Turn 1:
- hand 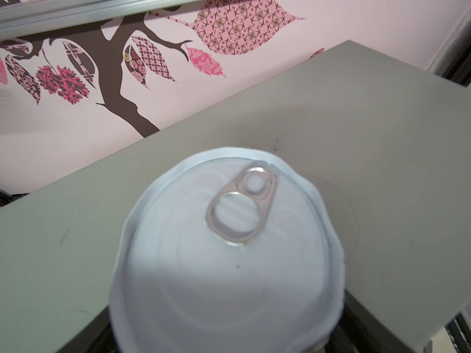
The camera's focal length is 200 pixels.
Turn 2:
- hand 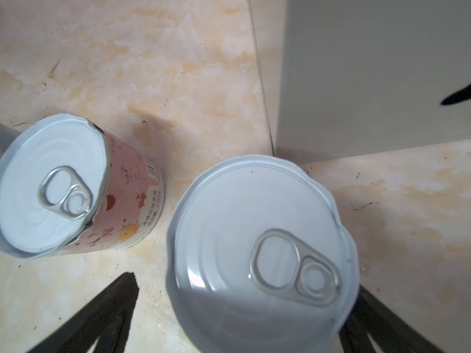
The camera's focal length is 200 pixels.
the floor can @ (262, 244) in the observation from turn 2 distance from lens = 8.0 cm.
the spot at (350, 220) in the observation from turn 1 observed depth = 12.4 cm.
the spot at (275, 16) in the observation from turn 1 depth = 29.9 cm.
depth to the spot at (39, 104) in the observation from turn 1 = 40.9 cm.
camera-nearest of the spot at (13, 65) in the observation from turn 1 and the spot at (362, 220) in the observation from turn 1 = The spot at (362, 220) in the observation from turn 1.
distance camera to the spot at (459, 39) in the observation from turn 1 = 32.3 cm.
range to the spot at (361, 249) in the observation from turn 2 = 12.8 cm.
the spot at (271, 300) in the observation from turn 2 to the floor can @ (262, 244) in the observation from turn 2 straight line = 1.8 cm.
